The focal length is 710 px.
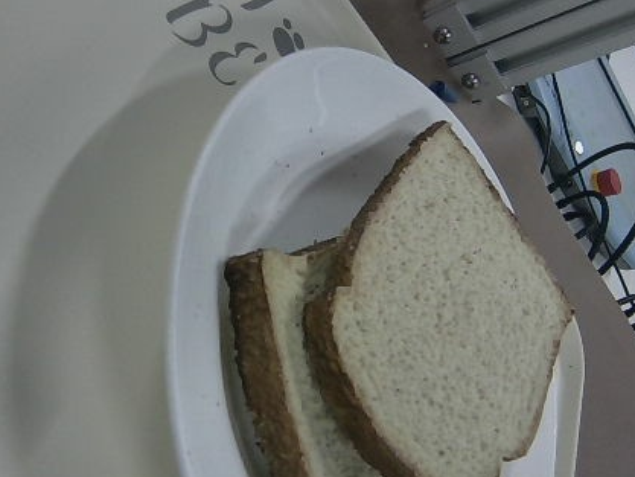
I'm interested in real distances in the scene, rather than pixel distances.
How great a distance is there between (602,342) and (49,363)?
36.9 centimetres

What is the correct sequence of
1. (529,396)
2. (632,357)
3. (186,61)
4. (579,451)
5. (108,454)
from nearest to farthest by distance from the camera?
(108,454), (186,61), (529,396), (579,451), (632,357)

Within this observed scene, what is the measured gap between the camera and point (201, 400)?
15.1cm

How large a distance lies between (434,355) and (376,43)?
168mm

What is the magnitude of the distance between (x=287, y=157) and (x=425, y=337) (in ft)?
0.224

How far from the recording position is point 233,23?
237mm

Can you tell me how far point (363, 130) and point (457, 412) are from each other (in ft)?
0.334

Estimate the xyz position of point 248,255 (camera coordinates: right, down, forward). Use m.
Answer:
(-0.016, 0.004, 0.170)

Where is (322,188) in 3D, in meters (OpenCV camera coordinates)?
(0.001, -0.016, 0.231)

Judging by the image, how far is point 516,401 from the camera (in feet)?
0.755

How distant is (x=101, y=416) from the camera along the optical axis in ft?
0.494

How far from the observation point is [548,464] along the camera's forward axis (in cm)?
30.1

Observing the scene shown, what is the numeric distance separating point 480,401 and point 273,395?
77 mm

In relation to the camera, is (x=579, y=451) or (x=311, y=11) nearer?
(x=311, y=11)

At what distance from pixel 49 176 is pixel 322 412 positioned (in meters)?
0.082

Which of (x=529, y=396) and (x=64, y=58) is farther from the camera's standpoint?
(x=529, y=396)

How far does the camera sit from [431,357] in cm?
19.6

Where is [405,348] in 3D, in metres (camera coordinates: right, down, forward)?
(0.023, 0.028, 0.186)

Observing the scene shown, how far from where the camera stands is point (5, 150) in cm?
15.3

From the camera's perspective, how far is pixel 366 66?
24.4cm

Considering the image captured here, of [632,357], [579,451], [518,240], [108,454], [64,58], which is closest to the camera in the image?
[108,454]

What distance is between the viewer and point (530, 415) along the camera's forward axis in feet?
0.772

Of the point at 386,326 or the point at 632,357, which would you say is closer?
the point at 386,326
